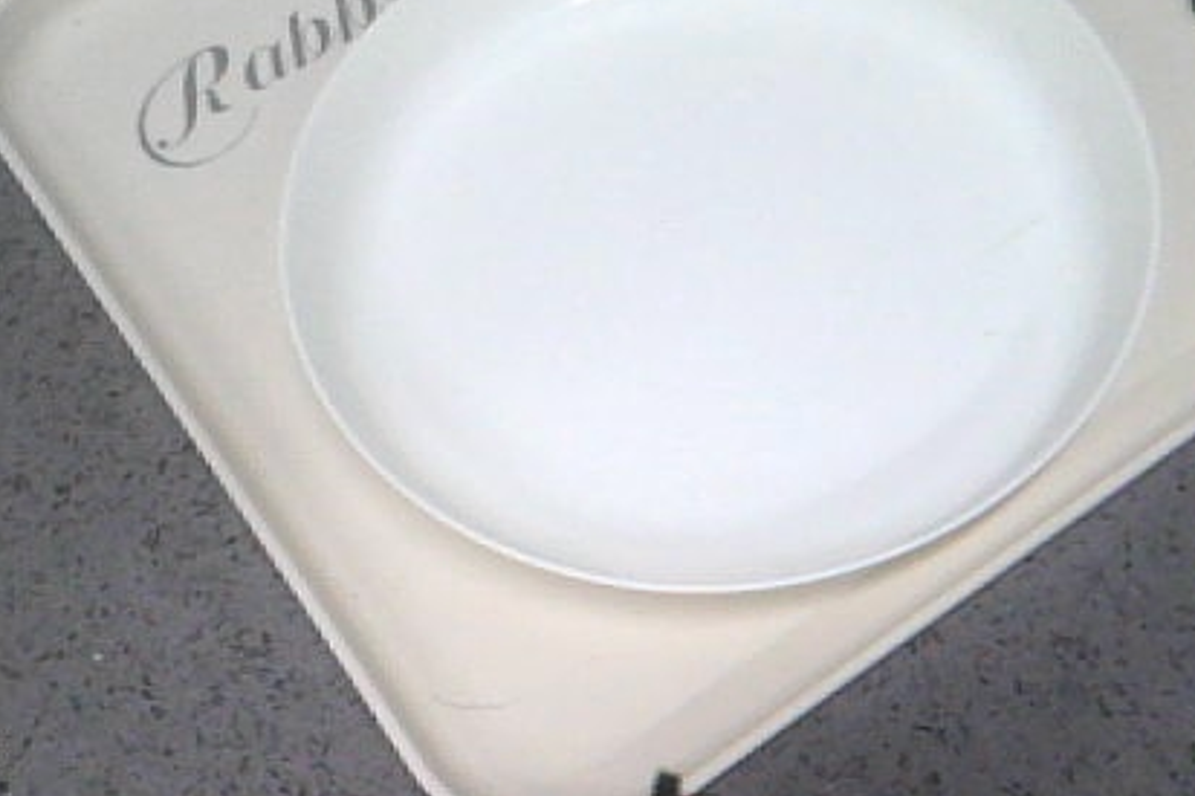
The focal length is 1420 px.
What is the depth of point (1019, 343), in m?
0.302
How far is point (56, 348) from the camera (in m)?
0.325
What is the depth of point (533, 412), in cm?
30.5
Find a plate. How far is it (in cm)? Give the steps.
Position in the image: (704, 276)
Edges: (285, 277), (1150, 277)
Size in the image = 1150 - 285 = 865 px
True size ~ 18.0 cm
Distance from the camera = focal length * true size / size in the image = 1420 * 18.0 / 865 = 29.5 cm
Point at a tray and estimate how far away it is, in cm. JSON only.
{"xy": [146, 94], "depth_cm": 35.3}
